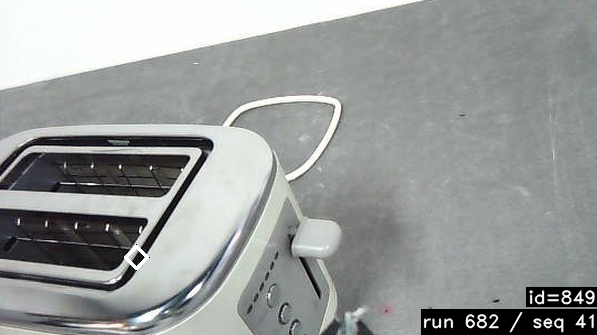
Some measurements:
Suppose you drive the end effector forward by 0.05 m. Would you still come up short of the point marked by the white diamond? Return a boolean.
True

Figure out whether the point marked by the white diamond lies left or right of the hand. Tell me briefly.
Going by the photo, left.

